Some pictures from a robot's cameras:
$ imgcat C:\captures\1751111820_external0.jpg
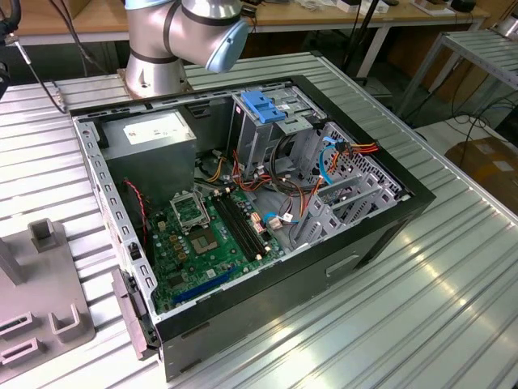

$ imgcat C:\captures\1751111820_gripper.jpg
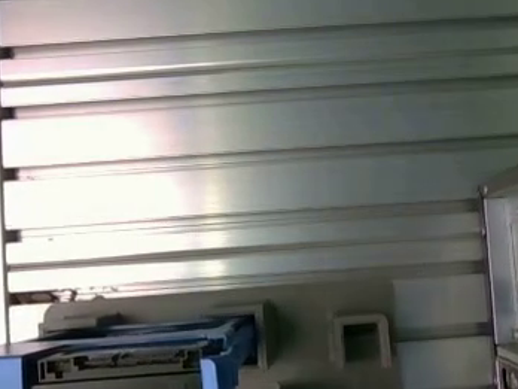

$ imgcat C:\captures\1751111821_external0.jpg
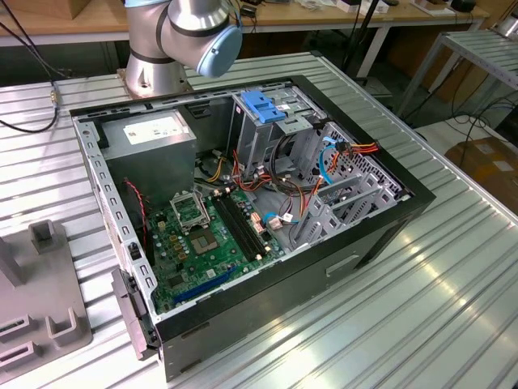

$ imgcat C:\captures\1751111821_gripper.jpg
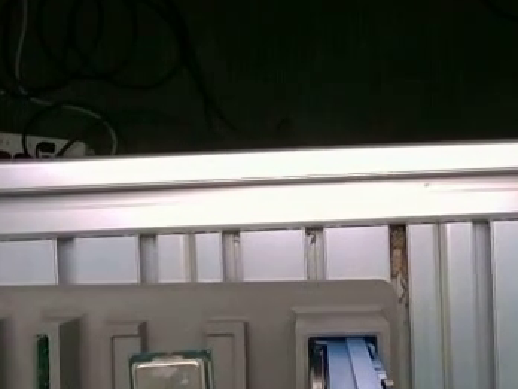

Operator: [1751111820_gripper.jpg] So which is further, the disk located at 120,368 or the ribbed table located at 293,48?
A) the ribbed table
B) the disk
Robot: A) the ribbed table
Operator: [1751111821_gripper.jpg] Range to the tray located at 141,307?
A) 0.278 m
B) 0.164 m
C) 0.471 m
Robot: A) 0.278 m
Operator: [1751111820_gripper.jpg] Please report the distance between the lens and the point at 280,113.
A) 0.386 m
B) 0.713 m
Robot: A) 0.386 m
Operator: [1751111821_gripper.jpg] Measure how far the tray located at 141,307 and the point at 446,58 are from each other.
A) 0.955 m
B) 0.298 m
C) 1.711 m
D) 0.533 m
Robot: A) 0.955 m
